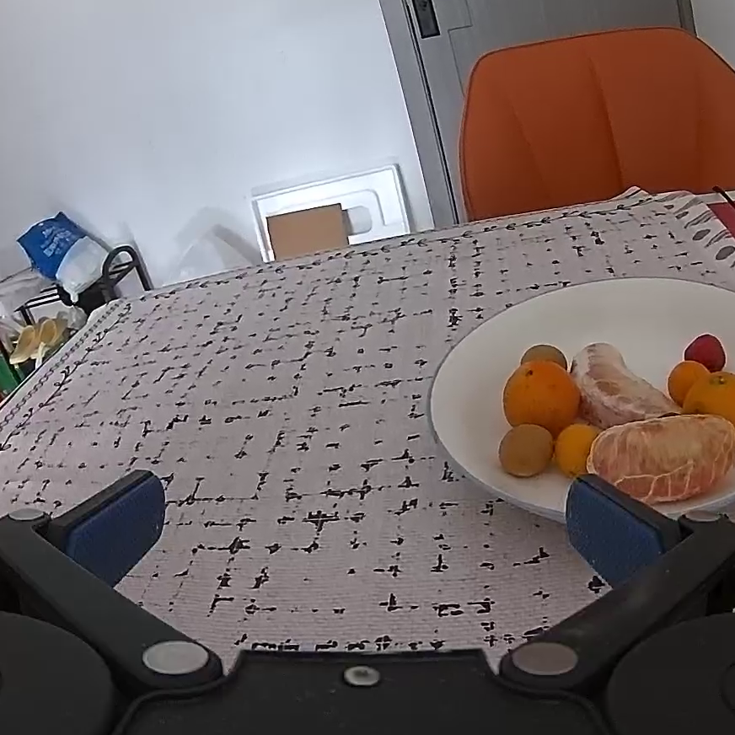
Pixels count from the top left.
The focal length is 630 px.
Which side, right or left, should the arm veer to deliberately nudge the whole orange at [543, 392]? right
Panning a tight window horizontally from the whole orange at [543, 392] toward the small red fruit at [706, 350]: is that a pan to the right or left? right
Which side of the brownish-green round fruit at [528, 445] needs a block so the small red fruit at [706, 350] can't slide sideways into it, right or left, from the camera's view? right
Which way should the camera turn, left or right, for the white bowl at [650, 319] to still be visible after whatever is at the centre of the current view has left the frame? right
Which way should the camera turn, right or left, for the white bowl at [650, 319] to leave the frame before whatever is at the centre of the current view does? left
